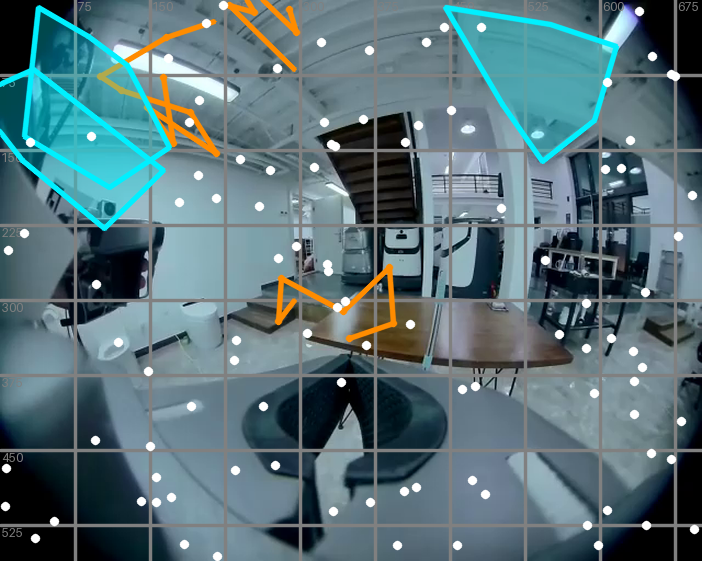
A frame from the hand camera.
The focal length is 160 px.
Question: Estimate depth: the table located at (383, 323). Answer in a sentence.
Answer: The distance between the lens and the table located at (383, 323) is 0.7 m.

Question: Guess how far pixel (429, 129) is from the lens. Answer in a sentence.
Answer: Relative to the camera, pixel (429, 129) sits at a depth of 3.9 m.

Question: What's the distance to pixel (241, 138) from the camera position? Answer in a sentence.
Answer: Relative to the camera, pixel (241, 138) sits at a depth of 1.9 m.

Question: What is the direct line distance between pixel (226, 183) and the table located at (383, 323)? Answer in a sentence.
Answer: In the real scene, pixel (226, 183) and the table located at (383, 323) are separated by 3.0 m, point to point.

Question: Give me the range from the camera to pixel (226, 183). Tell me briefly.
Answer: Looking through the camera, pixel (226, 183) is about 2.1 m away.

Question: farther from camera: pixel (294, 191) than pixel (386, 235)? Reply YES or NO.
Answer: YES

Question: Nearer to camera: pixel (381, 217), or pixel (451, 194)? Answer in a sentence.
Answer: Out of pixel (381, 217) and pixel (451, 194), closest to the camera is pixel (381, 217).

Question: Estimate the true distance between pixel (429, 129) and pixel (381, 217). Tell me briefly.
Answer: The estimated distance from pixel (381, 217) to pixel (429, 129) is 3.8 m.

